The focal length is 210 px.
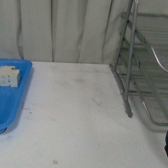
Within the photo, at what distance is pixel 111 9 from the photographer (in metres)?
0.643

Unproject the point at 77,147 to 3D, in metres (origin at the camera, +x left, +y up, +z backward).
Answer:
(0.015, -0.130, -0.428)

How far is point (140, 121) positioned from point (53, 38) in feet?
1.252

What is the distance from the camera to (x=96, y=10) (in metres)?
0.631

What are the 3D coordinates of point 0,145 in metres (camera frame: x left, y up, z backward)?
(0.170, -0.125, -0.407)

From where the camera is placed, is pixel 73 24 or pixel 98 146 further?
pixel 73 24

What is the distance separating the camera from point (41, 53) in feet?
2.375

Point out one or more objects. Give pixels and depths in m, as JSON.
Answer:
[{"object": "white worktop", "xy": [70, 125], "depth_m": 0.479}, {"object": "white block", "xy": [6, 78], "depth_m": 0.571}]

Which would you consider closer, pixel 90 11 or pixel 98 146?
pixel 98 146

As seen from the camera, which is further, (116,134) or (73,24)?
(73,24)

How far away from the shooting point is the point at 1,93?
21.79 inches

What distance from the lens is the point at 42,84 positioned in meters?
0.614

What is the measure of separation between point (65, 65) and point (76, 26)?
0.140 metres

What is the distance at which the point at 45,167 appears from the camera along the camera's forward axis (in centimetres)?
37.8

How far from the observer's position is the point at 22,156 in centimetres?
39.1

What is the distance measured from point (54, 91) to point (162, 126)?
0.290m

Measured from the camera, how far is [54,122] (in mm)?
484

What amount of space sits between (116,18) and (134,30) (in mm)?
170
